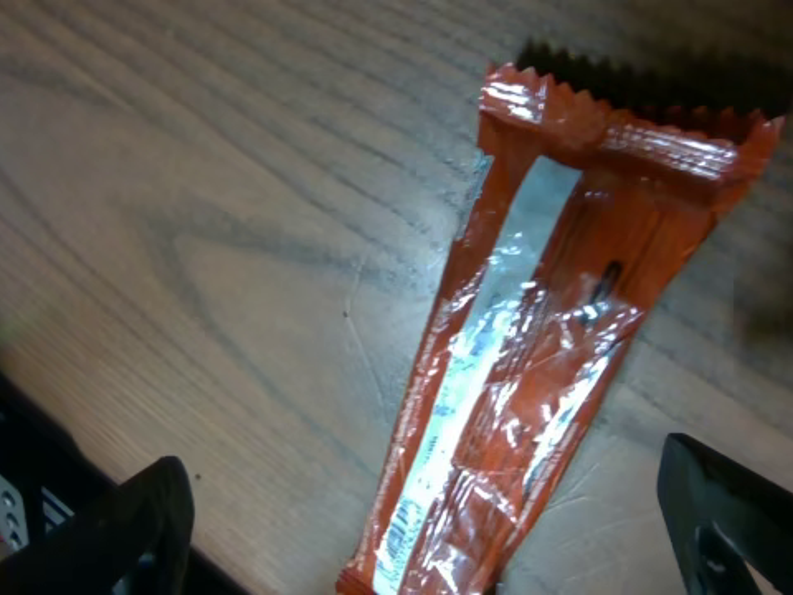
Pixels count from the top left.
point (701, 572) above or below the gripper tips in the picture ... below
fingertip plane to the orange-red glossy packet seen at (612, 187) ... 21 mm
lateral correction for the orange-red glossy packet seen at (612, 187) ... right
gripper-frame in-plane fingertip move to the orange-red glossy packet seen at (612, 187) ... 35 mm to the right, 50 mm up
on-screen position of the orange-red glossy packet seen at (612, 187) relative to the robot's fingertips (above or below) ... above
